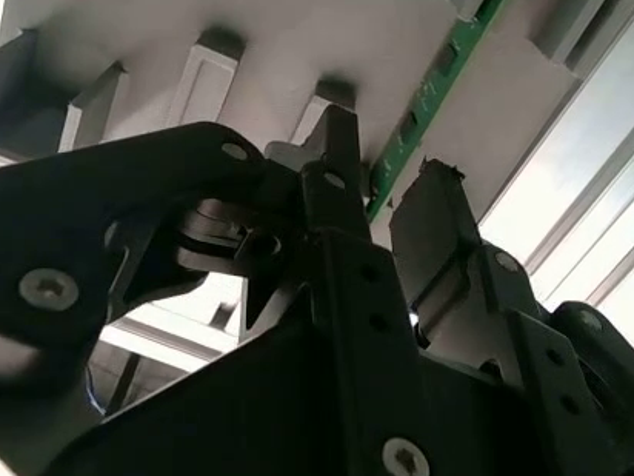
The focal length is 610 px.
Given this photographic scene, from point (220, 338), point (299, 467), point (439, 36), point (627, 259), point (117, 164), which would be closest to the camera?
point (299, 467)

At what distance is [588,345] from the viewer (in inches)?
4.50

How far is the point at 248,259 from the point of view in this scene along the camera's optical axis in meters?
0.118

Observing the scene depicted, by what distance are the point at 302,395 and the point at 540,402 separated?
33 mm

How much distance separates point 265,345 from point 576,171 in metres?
0.215

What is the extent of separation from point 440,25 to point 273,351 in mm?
173

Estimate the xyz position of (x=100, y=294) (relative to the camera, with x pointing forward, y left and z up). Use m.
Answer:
(0.075, 0.026, -0.007)

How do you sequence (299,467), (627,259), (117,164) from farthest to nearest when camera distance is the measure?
(627,259) → (117,164) → (299,467)

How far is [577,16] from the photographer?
19.3cm

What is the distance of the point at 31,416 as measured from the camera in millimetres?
70

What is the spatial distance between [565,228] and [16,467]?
0.256 metres

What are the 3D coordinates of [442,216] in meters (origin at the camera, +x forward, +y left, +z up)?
(0.138, -0.029, 0.005)

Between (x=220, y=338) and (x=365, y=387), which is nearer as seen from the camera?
(x=365, y=387)

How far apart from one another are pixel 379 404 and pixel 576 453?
0.090 ft

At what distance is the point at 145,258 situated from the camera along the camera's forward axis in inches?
4.04

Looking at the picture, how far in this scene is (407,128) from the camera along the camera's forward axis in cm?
23.1

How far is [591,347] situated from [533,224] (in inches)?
6.63

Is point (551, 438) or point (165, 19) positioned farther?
point (165, 19)

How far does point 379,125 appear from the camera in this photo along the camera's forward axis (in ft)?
0.796

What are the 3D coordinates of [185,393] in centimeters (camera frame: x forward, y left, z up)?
(7.2, 1.5, -1.8)

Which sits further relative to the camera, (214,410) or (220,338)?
(220,338)

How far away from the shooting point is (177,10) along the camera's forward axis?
220 millimetres

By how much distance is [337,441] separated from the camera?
0.068 m
